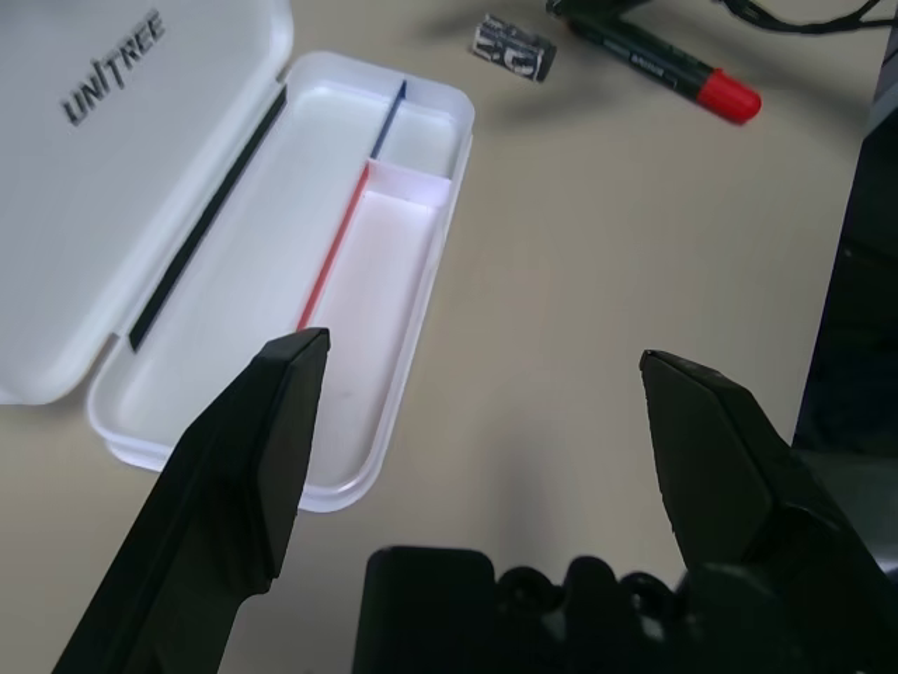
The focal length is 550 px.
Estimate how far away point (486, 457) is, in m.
0.180
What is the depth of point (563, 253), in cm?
23.2
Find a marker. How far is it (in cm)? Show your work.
Position in the image: (706, 84)
Endpoints: (653, 78), (671, 45)
Size in pixels = sqrt((671 - 653)^2 + (78 - 45)^2) = 38 px
Physical size: about 2.0 cm
Depth = focal length * physical size / size in pixels = 550 * 2.0 / 38 = 28.9 cm
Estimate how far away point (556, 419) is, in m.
0.192
